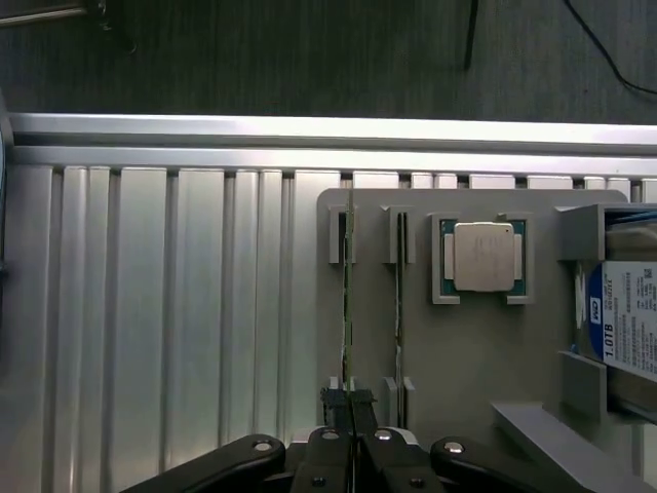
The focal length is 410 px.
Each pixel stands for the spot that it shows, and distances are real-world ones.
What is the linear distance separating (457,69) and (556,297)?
105.1 cm

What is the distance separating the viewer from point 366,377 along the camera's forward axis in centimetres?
26.2

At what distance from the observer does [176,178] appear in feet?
0.918

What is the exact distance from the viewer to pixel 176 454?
27.1cm

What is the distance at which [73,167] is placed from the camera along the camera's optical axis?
0.277m

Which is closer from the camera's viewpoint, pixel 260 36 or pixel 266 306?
pixel 266 306

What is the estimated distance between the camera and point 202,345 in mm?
273

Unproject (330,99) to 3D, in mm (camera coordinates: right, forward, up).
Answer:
(7, 1121, 423)

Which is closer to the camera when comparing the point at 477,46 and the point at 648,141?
the point at 648,141

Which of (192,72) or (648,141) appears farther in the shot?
(192,72)

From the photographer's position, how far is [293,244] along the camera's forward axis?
0.905 ft

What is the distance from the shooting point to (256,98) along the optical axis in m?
1.116

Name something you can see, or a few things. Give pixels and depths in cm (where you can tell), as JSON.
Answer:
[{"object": "ram", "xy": [349, 298]}, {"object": "blue-labelled hard drive", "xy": [628, 324], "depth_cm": 21.3}, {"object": "ribbed metal table", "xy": [154, 309], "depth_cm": 27.3}, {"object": "grey holder", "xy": [484, 359], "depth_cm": 26.4}, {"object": "silver processor", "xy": [484, 256], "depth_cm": 25.2}]

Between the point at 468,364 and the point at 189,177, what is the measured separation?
8.86 inches

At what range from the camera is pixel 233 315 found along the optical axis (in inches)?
10.79

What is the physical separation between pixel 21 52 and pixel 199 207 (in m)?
1.261

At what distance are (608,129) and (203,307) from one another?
30.5 cm

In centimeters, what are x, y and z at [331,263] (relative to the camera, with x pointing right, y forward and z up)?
(0.2, 26.6, -0.8)
